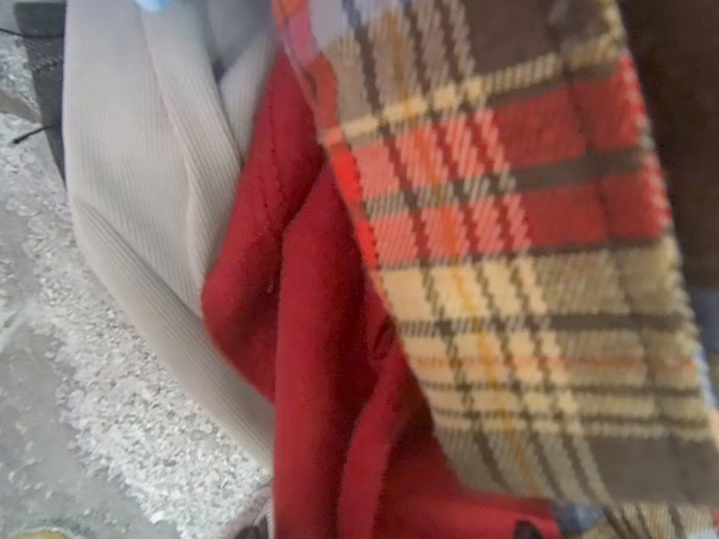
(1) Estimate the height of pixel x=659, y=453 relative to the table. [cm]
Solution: 11.6
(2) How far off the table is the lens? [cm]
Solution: 16.1
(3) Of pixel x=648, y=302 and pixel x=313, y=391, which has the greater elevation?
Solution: pixel x=648, y=302
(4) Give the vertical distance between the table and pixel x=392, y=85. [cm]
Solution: 10.8
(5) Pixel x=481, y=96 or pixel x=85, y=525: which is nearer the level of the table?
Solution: pixel x=85, y=525
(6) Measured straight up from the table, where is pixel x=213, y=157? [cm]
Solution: 5.4
